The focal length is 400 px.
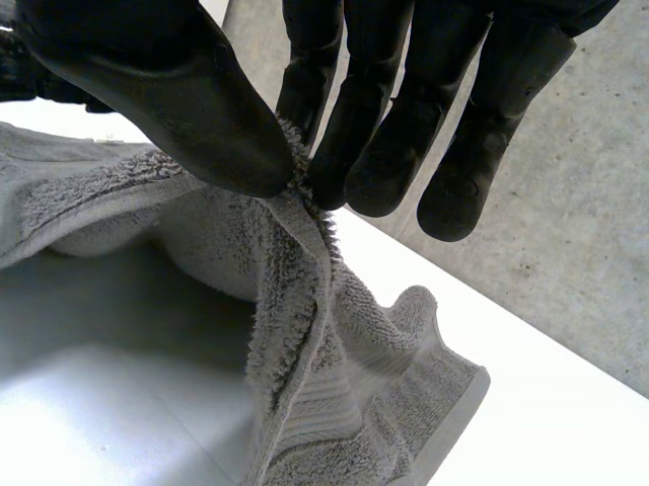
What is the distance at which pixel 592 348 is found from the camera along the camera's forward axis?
0.593m

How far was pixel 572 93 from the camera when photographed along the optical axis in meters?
0.564

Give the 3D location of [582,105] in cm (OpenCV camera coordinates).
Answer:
(37.0, -19.0, 56.0)

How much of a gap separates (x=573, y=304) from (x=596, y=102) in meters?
0.293

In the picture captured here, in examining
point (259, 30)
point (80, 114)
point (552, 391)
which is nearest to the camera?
point (552, 391)

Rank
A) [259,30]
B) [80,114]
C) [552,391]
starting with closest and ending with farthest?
1. [552,391]
2. [80,114]
3. [259,30]

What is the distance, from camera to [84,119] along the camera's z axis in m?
0.645

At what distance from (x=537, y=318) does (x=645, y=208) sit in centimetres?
21.5

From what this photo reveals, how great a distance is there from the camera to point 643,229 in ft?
1.778

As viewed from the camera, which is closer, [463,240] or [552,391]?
[552,391]

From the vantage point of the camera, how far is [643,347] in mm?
560

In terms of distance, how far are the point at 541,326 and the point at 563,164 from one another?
25.2cm

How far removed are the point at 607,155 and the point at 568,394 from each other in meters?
0.330

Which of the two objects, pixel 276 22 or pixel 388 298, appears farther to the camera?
pixel 276 22

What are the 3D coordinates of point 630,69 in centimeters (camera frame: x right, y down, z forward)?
(41.1, -22.7, 52.7)

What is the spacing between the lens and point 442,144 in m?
0.669

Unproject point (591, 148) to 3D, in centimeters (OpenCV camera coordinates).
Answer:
(38.4, -13.0, 56.1)

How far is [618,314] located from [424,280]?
0.903 feet

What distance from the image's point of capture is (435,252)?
70.4cm

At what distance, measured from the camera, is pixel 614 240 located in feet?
1.842

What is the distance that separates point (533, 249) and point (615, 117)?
0.211 metres

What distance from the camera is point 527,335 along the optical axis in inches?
23.85
